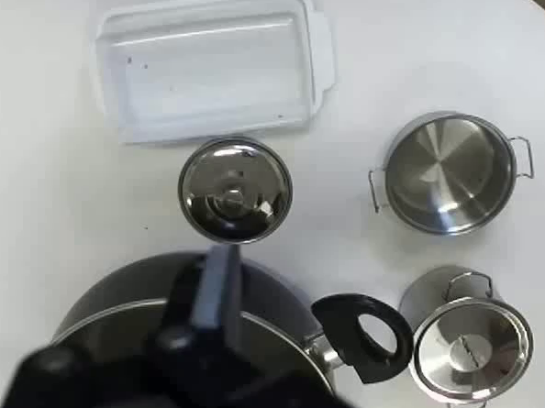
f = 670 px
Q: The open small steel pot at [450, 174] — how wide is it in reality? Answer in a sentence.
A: The real-world width of the open small steel pot at [450, 174] is close to 10.3 cm.
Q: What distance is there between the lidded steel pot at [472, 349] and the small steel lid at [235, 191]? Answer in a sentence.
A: Going straight from the lidded steel pot at [472, 349] to the small steel lid at [235, 191] covers 23.0 cm.
